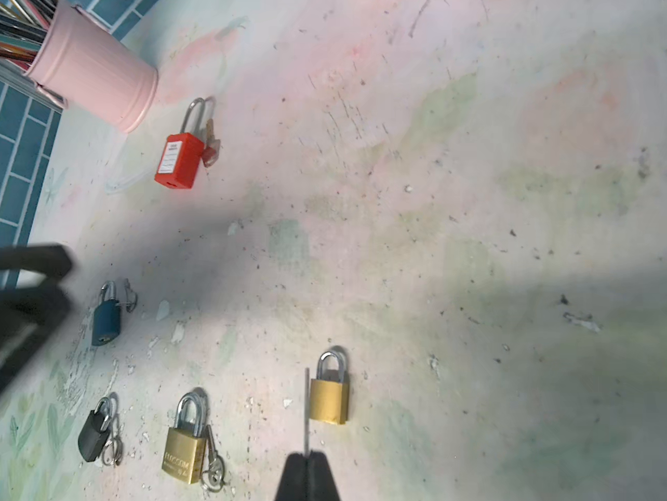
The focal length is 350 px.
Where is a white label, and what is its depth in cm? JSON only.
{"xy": [171, 152], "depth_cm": 34.0}
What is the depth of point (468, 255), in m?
0.169
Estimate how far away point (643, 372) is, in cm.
12.4
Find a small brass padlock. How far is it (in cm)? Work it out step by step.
Pixel: (330, 384)
Edge pixels: (310, 385), (349, 387)
Span in the image = √((349 - 310)² + (387 - 385)²) = 39 px
True span ≈ 2.1 cm
Distance from the camera = focal length × true span / span in the image = 350 × 2.1 / 39 = 18.8 cm
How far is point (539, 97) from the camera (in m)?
0.167
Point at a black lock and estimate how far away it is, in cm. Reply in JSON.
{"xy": [94, 434], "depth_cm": 31.6}
